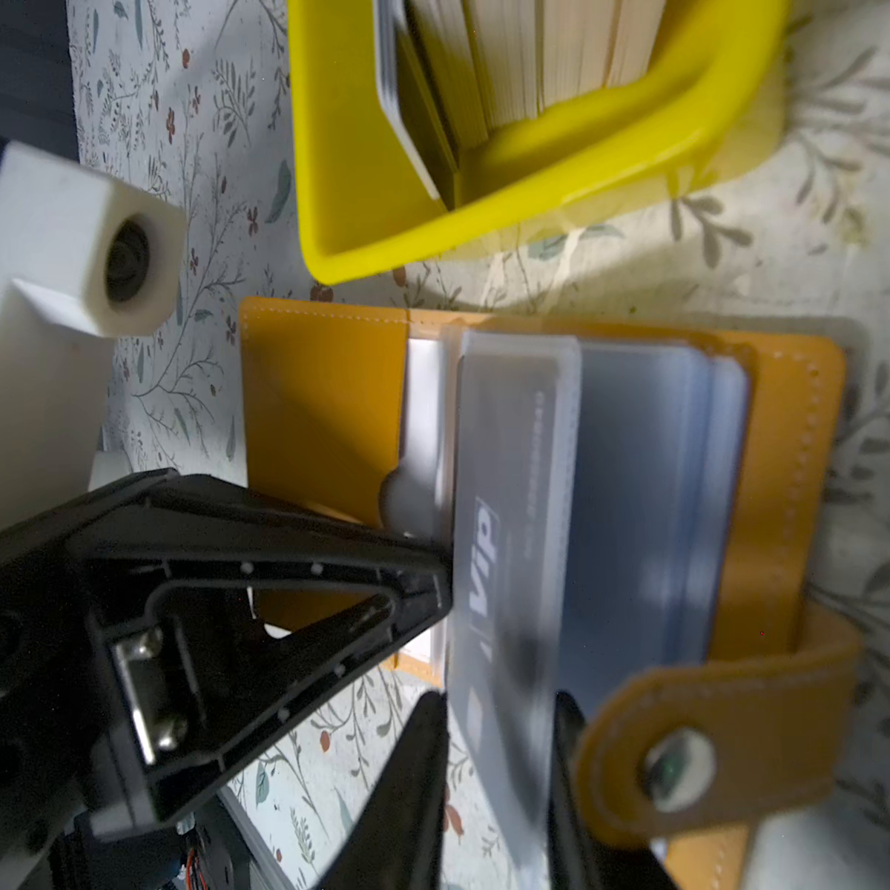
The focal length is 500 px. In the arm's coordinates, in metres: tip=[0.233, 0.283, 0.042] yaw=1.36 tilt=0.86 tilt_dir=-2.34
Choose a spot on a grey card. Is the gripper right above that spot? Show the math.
Grey card: at (499, 604)
Where the gripper would land: (512, 706)
Error right in the picture ≈ -0.009 m
Error up in the picture ≈ 0.015 m
Picture right, in the arm's axes = (cos(yaw), sin(yaw)) = (cos(1.36), sin(1.36)) = (0.209, 0.978)
Picture up, in the arm's axes = (-sin(yaw), cos(yaw)) = (-0.978, 0.209)
Move = error right × picture right + error up × picture up = -0.009 × (0.209, 0.978) + 0.015 × (-0.978, 0.209) = (-0.017, -0.006) m
Goal = tip + move = (0.233, 0.283) + (-0.017, -0.006) = (0.216, 0.277) m
Length of the move = √((-0.017)² + (-0.006)²) = 0.018 m
Lined up (within 0.02 m)? 0.018 < 0.02, so yes
